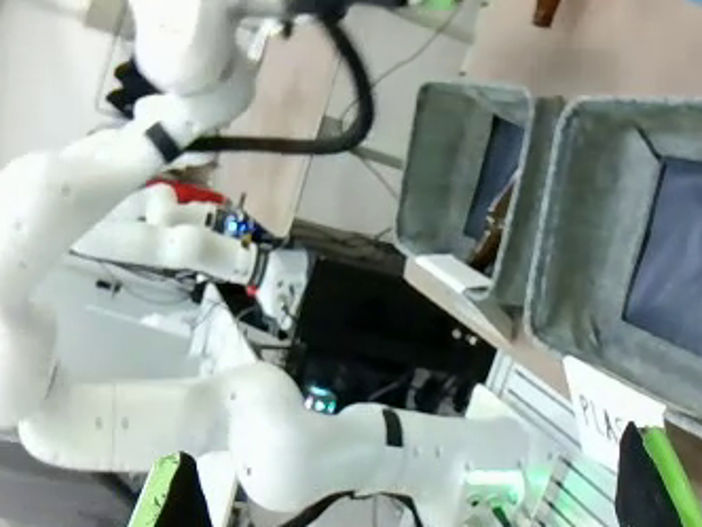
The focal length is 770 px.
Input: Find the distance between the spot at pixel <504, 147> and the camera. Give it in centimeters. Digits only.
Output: 95.5
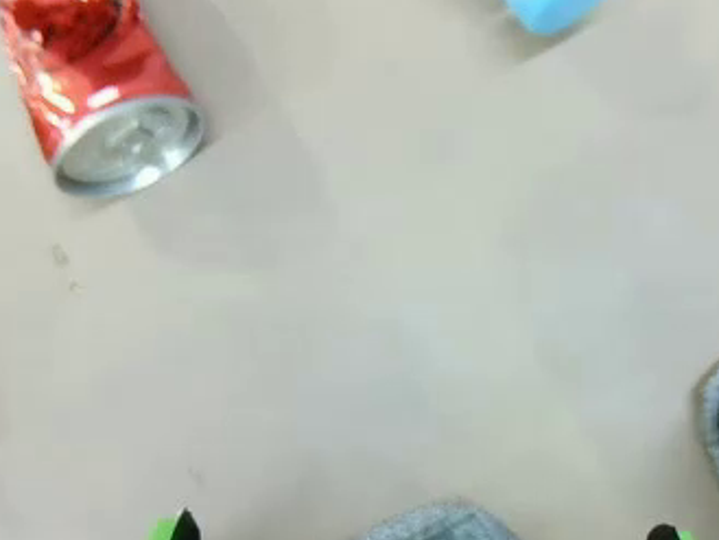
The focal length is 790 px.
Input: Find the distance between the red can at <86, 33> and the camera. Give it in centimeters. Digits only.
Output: 23.7
